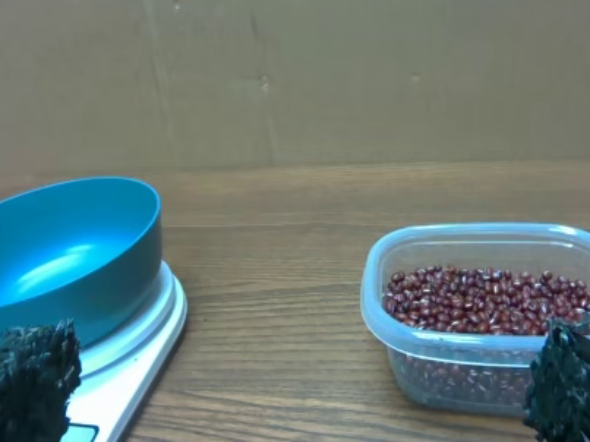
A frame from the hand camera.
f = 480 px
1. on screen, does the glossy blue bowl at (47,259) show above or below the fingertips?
Above
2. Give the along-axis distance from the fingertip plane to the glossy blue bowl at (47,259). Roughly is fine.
Roughly 257 millimeters
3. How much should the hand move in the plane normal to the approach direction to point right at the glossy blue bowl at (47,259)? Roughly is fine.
Left: 223 millimeters and down: 156 millimeters
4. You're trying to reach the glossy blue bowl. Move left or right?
Left
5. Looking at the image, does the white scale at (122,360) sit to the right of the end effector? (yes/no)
No
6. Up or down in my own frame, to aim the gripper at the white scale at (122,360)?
Down
